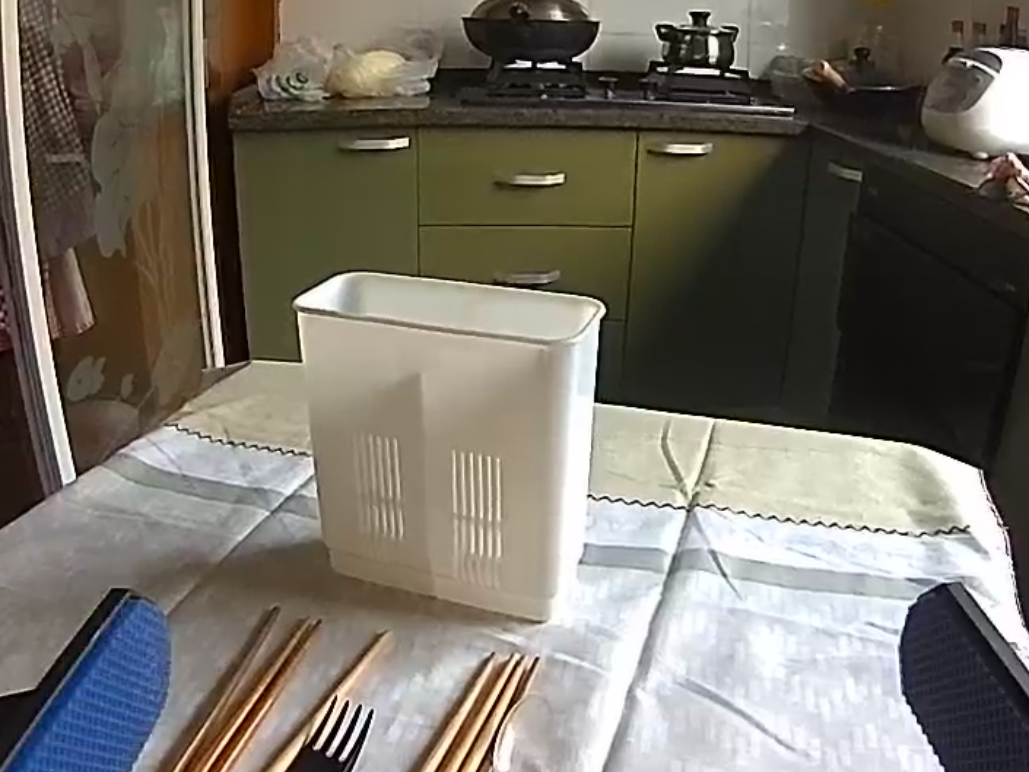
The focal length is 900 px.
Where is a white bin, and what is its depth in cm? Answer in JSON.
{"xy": [454, 396], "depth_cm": 41.4}
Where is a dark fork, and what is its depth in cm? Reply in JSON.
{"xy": [324, 758], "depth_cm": 35.5}
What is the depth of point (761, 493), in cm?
57.4
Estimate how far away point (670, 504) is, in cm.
56.4
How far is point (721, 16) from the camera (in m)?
2.323
